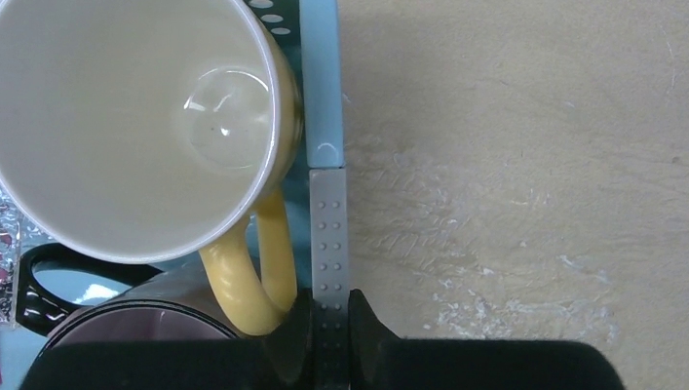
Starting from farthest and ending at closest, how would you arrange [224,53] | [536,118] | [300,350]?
[536,118]
[224,53]
[300,350]

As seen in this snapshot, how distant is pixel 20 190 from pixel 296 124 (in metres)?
0.076

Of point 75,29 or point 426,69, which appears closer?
point 75,29

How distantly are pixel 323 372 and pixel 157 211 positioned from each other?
0.069 m

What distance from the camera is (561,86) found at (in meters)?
0.196

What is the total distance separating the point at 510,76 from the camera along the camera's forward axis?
0.198 metres

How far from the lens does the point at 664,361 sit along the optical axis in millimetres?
207

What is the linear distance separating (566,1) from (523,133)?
0.205 ft

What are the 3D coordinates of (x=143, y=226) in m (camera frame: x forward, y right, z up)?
(0.120, -0.057, -0.009)

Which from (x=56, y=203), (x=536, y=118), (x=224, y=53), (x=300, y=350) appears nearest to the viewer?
(x=300, y=350)

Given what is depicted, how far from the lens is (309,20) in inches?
4.77

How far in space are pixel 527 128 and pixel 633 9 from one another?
0.230ft

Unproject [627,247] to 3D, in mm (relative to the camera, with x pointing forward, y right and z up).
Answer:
(203, 135, -25)

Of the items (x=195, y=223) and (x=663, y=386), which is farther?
(x=195, y=223)

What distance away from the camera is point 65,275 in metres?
0.197

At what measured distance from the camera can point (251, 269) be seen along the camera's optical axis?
12.3cm

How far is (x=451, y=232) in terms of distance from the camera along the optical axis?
20.7cm

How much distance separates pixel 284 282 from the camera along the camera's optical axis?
0.130 metres

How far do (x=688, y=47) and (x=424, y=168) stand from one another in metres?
0.130

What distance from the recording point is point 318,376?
0.391 ft

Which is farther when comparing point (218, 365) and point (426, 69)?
point (426, 69)

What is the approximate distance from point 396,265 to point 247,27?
0.462 feet

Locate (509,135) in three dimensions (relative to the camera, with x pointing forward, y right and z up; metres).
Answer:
(0.200, 0.078, 0.028)
